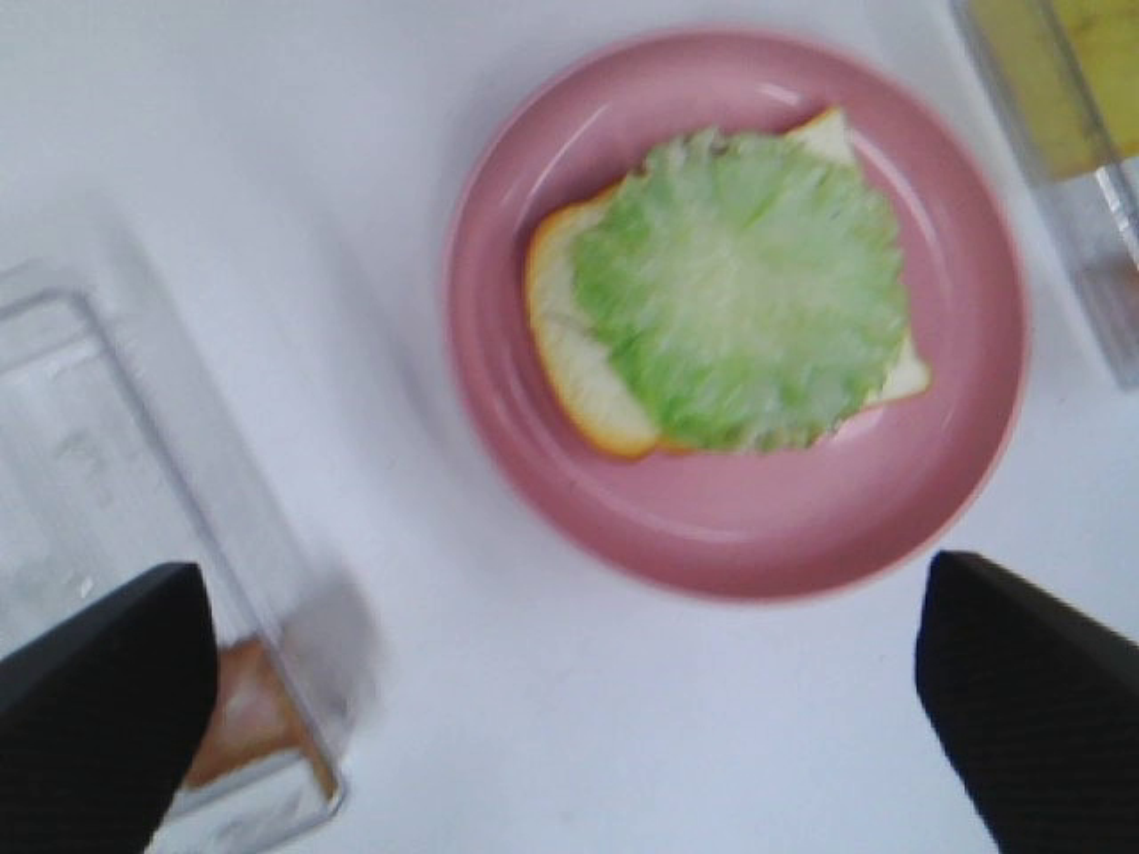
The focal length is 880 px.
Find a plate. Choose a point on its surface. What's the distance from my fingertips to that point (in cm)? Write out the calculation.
Where the fingertips would meet: pixel (565, 618), depth ≈ 12.1 cm
Plate: pixel (792, 523), depth ≈ 32.5 cm
Ahead = object depth - fingertip depth = 32.5 - 12.1 = 20.4 cm
Right of the fingertips ≈ 8.4 cm
Down from the fingertips ≈ 1.9 cm
Distance = √(ahead² + right² + down²) = √(20.4² + 8.4² + 1.9²) = 22.1 cm
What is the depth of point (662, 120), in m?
0.32
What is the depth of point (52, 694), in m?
0.09
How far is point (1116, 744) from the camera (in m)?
0.08
